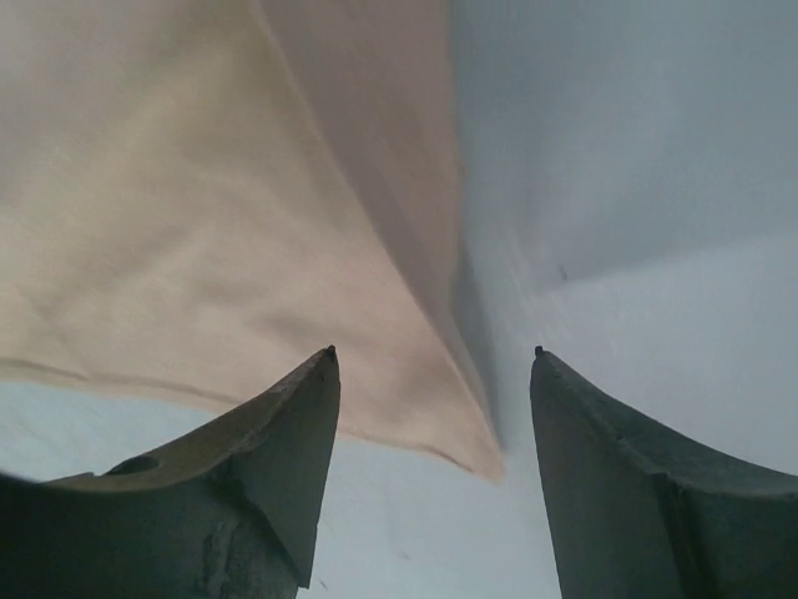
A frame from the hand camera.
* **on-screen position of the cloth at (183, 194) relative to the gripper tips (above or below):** above
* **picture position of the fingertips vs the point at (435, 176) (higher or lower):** lower
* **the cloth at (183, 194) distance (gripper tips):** 9.9 cm
